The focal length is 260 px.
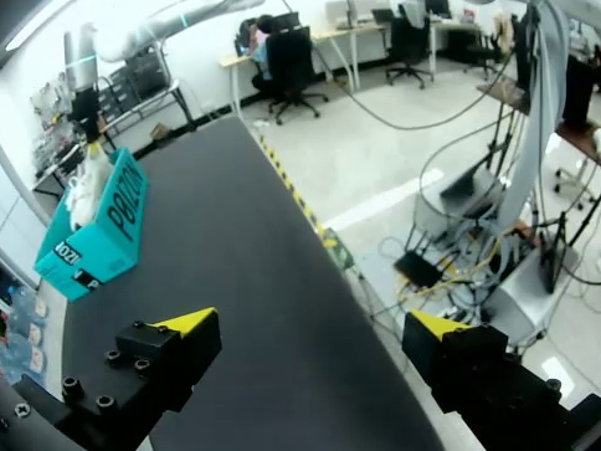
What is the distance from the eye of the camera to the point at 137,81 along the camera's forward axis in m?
2.04

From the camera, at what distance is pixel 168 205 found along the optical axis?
2.160 feet

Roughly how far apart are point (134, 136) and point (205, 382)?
346.4cm

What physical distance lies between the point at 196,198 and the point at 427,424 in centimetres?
67.7

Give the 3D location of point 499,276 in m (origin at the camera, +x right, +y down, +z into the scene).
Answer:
(0.777, 0.212, 0.800)

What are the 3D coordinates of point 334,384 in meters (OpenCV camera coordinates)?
(0.042, 0.210, 0.298)

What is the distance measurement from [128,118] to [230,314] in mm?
3359

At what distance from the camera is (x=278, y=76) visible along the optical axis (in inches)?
85.60

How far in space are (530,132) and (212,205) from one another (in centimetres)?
90.5

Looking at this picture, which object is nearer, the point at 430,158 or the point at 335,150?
the point at 430,158

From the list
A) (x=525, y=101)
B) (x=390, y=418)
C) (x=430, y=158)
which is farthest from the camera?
(x=430, y=158)

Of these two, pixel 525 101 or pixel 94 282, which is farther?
pixel 525 101

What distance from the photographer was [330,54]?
300.9 cm

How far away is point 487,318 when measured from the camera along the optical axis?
79.0 centimetres

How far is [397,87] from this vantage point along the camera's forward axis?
2.72 metres

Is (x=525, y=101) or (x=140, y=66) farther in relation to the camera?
(x=140, y=66)

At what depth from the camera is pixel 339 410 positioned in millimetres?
272

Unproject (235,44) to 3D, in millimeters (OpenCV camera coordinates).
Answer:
(-759, -2008, 2359)

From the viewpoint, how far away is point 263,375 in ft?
1.06

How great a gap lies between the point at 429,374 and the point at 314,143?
7.235ft

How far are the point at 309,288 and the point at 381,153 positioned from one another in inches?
67.87

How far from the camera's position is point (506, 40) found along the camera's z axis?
7.180ft

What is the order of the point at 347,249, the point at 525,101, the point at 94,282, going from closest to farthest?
1. the point at 94,282
2. the point at 525,101
3. the point at 347,249
